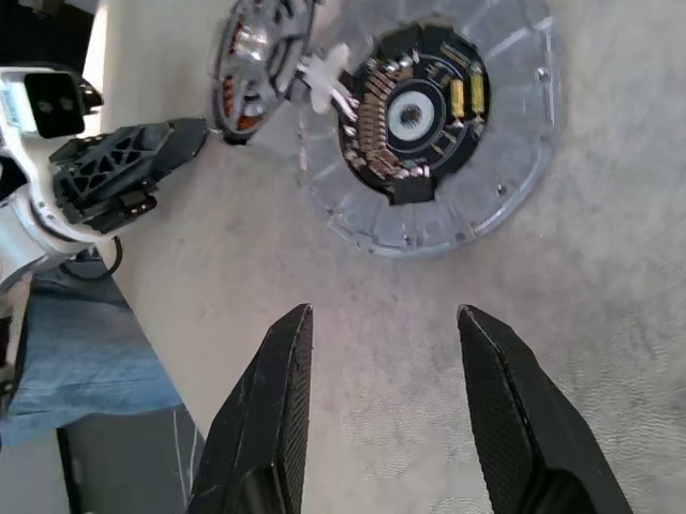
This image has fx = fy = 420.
Comparing how far point column 656, row 441 and point column 401, row 78 are from the camera, the nearer is point column 656, row 441.
The image puts point column 463, row 119 at a depth of 138mm.
Measured point to point, point column 656, row 441 and point column 463, row 119 are 103mm apart.
Point column 43, row 80 is at a depth of 265mm.
